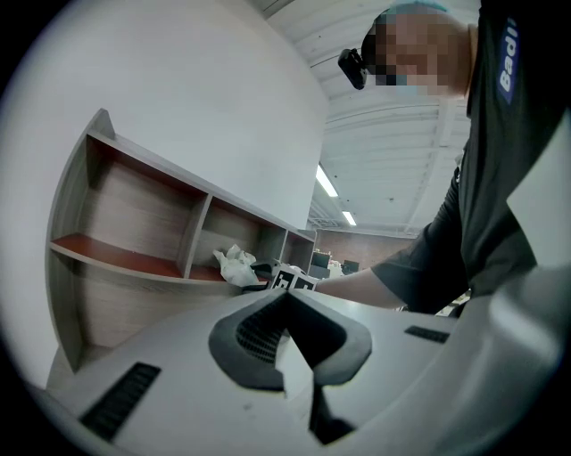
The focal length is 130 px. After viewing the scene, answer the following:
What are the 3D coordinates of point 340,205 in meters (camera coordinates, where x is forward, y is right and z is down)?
(4.130, 1.766, -0.674)

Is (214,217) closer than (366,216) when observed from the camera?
Yes

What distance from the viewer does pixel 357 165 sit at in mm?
2258

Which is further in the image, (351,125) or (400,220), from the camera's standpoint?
(400,220)

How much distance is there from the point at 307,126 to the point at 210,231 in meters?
0.94

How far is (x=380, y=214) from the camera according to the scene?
386.8 cm

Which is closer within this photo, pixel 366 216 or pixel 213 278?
pixel 213 278

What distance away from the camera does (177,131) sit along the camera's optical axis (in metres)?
0.29

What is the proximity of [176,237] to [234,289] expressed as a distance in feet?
0.99

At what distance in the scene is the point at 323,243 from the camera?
5292 mm

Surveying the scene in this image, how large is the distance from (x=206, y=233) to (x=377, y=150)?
2560mm

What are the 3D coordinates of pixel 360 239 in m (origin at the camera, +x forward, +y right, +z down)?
(4.894, 2.971, 0.515)

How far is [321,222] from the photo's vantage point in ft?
16.28

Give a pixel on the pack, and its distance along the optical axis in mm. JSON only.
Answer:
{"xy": [234, 266], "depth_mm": 337}

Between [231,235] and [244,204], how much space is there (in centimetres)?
12.7

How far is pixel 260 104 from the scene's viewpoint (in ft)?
1.64

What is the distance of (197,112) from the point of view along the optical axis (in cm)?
31.8

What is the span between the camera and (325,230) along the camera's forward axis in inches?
209.24
